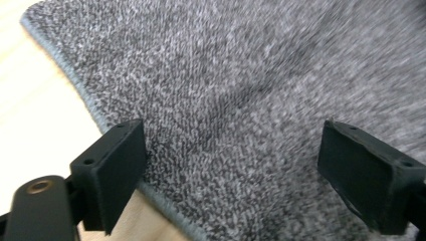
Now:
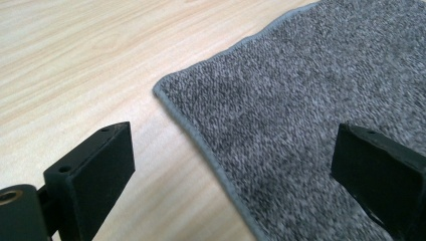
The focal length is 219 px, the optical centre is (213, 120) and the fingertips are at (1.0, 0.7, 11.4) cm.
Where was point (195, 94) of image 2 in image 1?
[62, 18]
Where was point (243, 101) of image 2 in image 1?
[117, 21]
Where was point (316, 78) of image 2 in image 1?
out of view
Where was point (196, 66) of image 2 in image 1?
out of view
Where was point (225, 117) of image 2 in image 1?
[94, 37]
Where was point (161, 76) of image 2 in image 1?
[26, 7]
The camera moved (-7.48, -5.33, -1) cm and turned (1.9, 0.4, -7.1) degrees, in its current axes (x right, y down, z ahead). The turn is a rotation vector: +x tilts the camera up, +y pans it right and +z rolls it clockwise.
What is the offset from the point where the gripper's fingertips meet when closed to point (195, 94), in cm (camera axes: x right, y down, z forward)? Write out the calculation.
Same point in image 1: (62, 18)
Lens distortion: small
Corrected for the turn = (62, 18) rotated by (-1.9, -0.4, 7.1) degrees = (75, 9)
Disparity in x = 75 - 195 = -120 px
Pixels from centre = 75 - 213 = -138 px
Depth = (focal length * move right - pixels from centre * move ahead) / disparity = (219 * (-7.48) - (-138) * (-1)) / (-120) = (-1638.12 - 138) / (-120) = -1776.12 / (-120) = 14.8 cm
Right of the camera = (x - centre x) * depth / focal length = (195 - 213) * 14.8 / 219 = -1.2 cm
Down from the camera = (y - centre y) * depth / focal length = (94 - 120) * 14.8 / 219 = -1.8 cm
From the fingertips = (right, down, depth) - fingertips = (-1.2, -1.8, 14.8) - (1.0, 0.7, 11.4) = (-2.2, -2.5, 3.4) cm
Between the fingers? no
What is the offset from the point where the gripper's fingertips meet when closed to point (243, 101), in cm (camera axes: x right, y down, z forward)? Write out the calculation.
Same point in image 1: (117, 21)
Lens distortion: small
Corrected for the turn = (117, 21) rotated by (-1.9, -0.4, 7.1) degrees = (129, 18)
Disparity in x = 129 - 243 = -114 px
Pixels from centre = 129 - 213 = -84 px
Depth = (focal length * move right - pixels from centre * move ahead) / disparity = (219 * (-7.48) - (-84) * (-1)) / (-114) = (-1638.12 - 84) / (-114) = -1722.12 / (-114) = 15.1 cm
Right of the camera = (x - centre x) * depth / focal length = (243 - 213) * 15.1 / 219 = 2.1 cm
Down from the camera = (y - centre y) * depth / focal length = (101 - 120) * 15.1 / 219 = -1.3 cm
From the fingertips = (right, down, depth) - fingertips = (2.1, -1.3, 15.1) - (1.0, 0.7, 11.4) = (1.1, -2.0, 3.7) cm
Between the fingers? no
